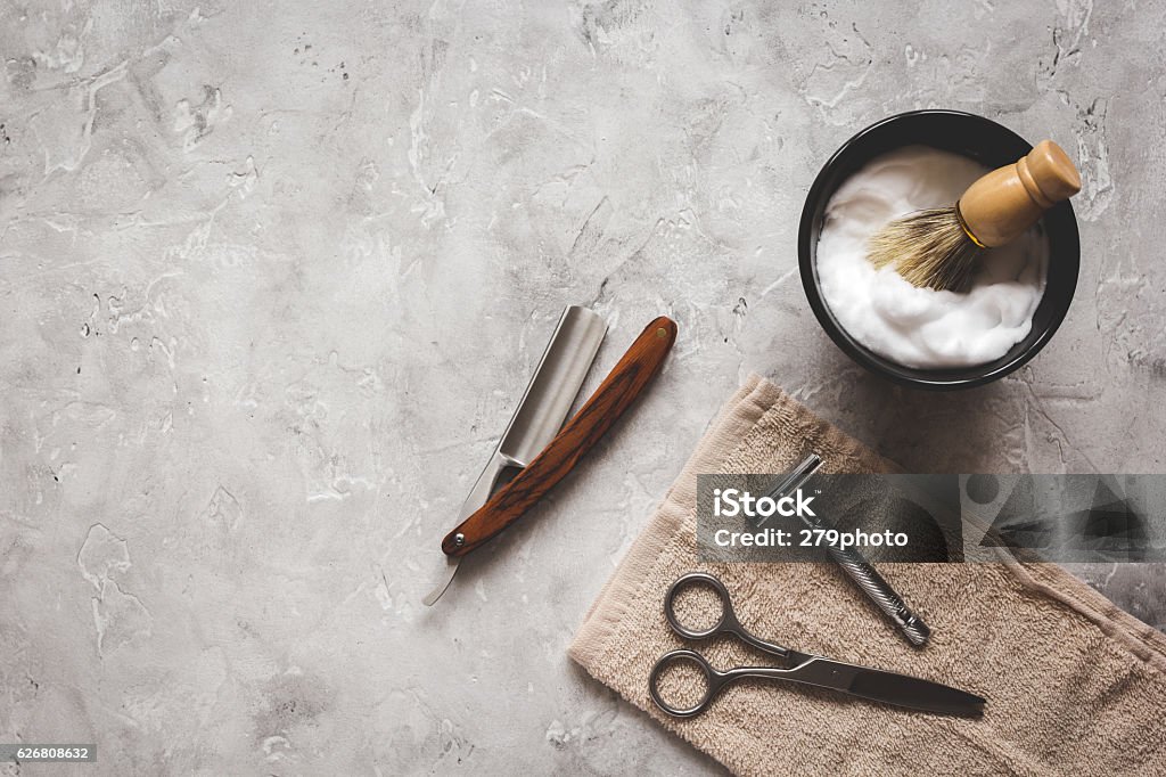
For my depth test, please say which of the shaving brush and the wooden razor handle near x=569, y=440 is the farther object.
wooden razor handle
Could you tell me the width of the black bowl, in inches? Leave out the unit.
4.8
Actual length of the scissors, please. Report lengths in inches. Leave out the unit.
6.0
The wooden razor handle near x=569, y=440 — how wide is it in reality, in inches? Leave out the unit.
0.6
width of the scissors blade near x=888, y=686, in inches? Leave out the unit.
0.6
